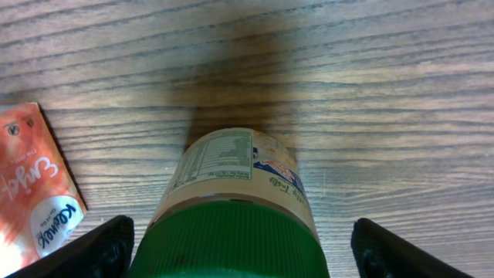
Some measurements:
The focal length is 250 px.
In the gripper frame, what is the left/right and up/down move toward the green-lidded jar near 235,194? Reply in plain English.
The alignment correction needed for the green-lidded jar near 235,194 in the gripper's frame is 0.3 centimetres left and 2.1 centimetres up.
Give the straight-line distance between the orange packet near 35,181 and the tool tip. Reply in plain English.
The gap between the jaw tips and the orange packet near 35,181 is about 11.1 centimetres.
Along the viewing direction, how far away is the green-lidded jar near 235,194? Reply in plain English.
The z-distance from the camera to the green-lidded jar near 235,194 is 8.0 centimetres.
